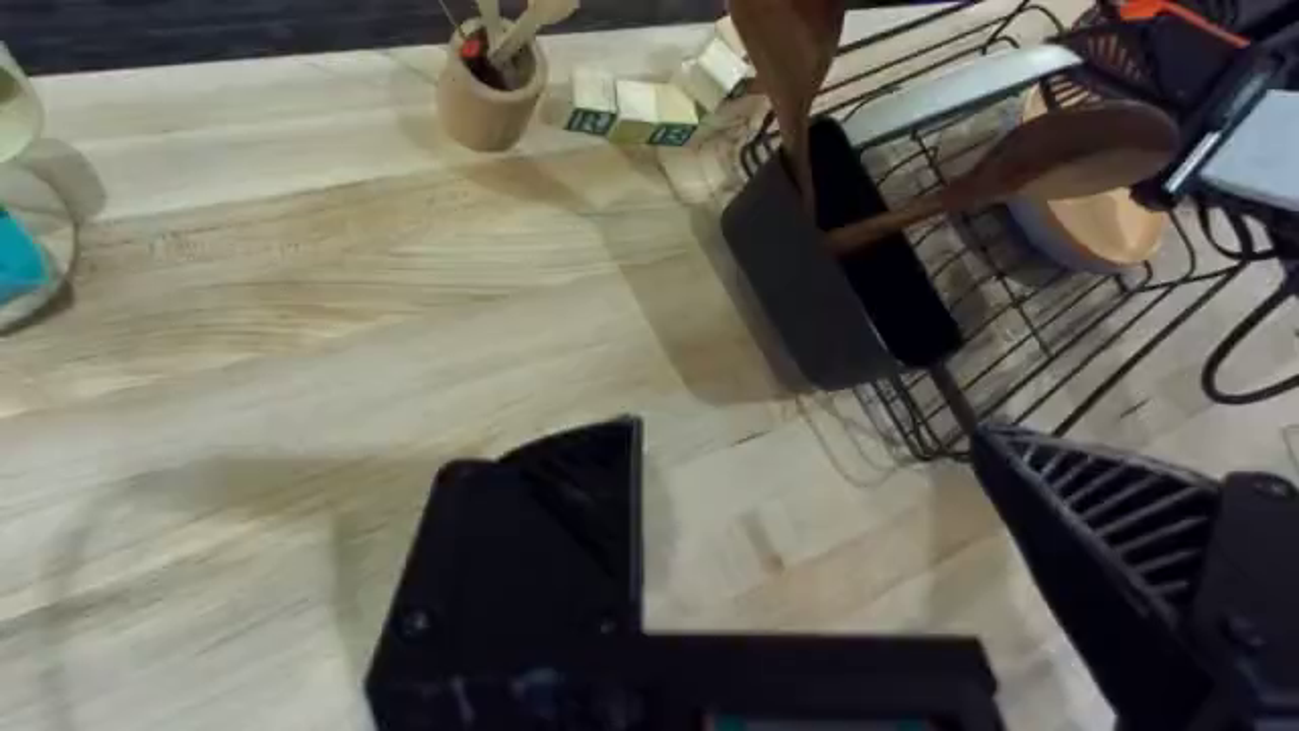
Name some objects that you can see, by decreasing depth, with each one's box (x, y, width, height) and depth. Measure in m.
- wooden bowl: [1007, 89, 160, 185], 0.645 m
- black wire dish rack: [741, 0, 501, 461], 0.643 m
- wooden letter block: [609, 79, 89, 67], 0.511 m
- wooden letter block: [672, 39, 79, 75], 0.504 m
- wooden letter block: [564, 67, 55, 69], 0.493 m
- black rectangular container: [723, 120, 239, 270], 0.483 m
- white plate: [844, 45, 238, 101], 0.462 m
- small wooden pot: [438, 18, 110, 134], 0.452 m
- wooden spoon: [729, 0, 115, 215], 0.348 m
- wooden spoon: [828, 102, 351, 152], 0.344 m

